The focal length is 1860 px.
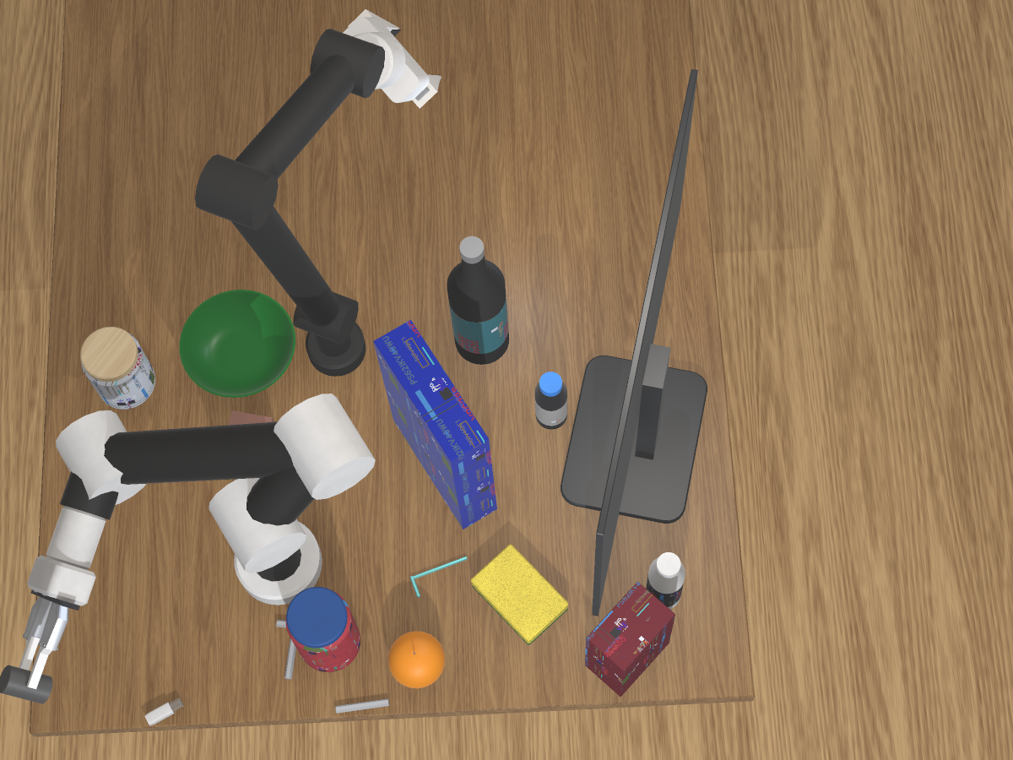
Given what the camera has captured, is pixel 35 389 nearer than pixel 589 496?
No

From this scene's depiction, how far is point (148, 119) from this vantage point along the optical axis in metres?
2.729

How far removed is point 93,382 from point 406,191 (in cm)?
52.9

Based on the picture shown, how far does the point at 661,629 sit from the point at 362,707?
413 mm

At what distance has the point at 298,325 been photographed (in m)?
2.459

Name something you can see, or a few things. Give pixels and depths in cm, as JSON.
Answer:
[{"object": "monitor", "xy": [604, 398], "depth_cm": 253.9}, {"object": "bottle", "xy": [478, 305], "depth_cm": 239.2}]

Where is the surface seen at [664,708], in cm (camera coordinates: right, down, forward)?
(28.1, 58.2, 329.3)

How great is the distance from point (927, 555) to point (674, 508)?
106.0 cm

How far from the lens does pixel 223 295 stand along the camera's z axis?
2.574m

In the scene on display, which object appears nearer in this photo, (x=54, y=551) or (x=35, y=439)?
(x=54, y=551)

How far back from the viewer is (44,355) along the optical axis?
11.727ft

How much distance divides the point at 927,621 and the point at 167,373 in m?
1.506

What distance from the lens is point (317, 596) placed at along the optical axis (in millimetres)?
2312

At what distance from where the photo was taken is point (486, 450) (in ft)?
7.422

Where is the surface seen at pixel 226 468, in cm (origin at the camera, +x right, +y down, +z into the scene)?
(-33.8, 10.7, 224.4)

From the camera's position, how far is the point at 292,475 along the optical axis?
2203 millimetres

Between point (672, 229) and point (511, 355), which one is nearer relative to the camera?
point (672, 229)

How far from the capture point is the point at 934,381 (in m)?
3.500
